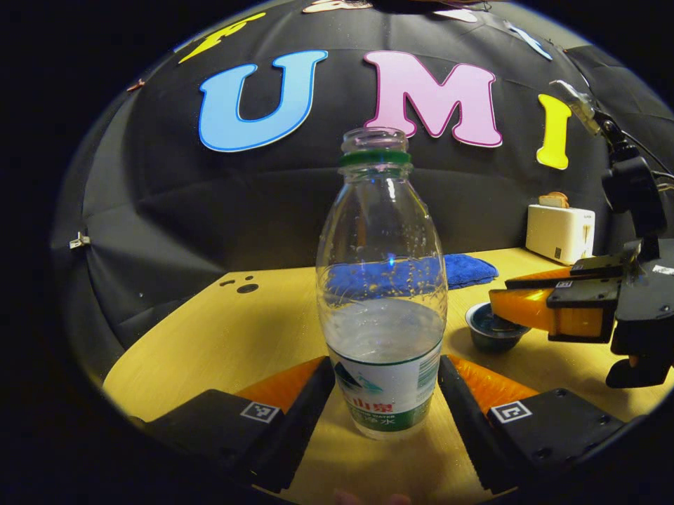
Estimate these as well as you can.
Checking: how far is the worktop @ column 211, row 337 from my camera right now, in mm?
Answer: About 290 mm.
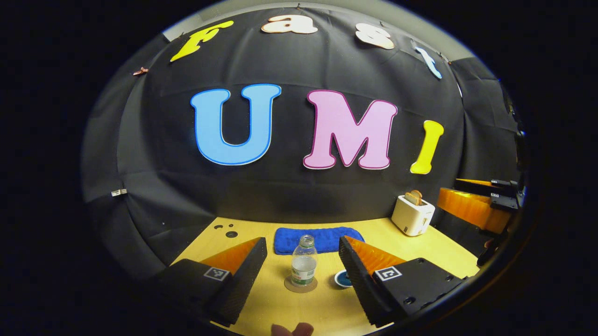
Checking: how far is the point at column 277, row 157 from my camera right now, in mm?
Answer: About 400 mm.
